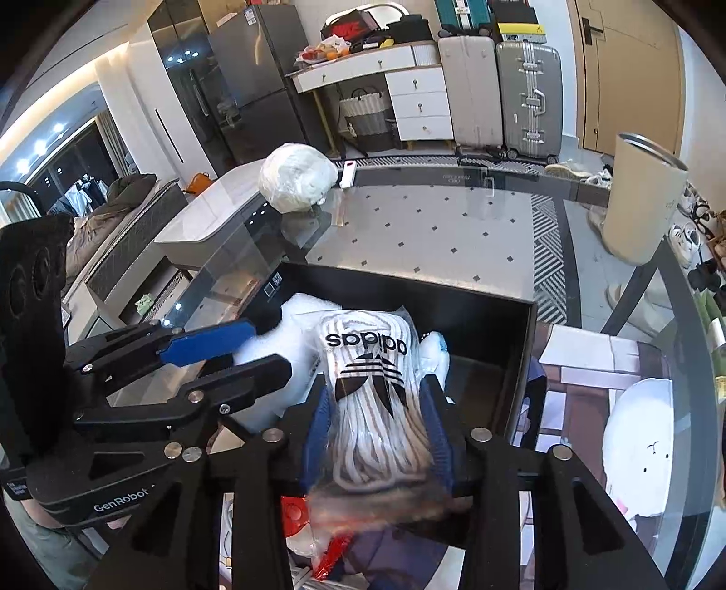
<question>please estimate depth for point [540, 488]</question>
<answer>roughly 0.060 meters</answer>
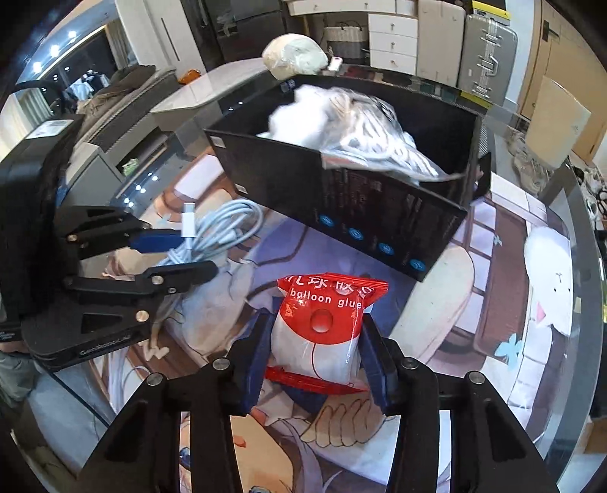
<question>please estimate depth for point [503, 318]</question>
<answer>roughly 0.119 meters</answer>
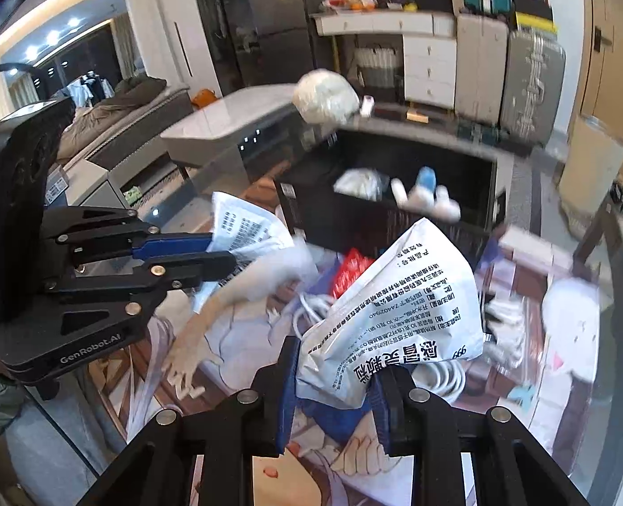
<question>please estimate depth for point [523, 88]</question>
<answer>roughly 0.943 meters</answer>
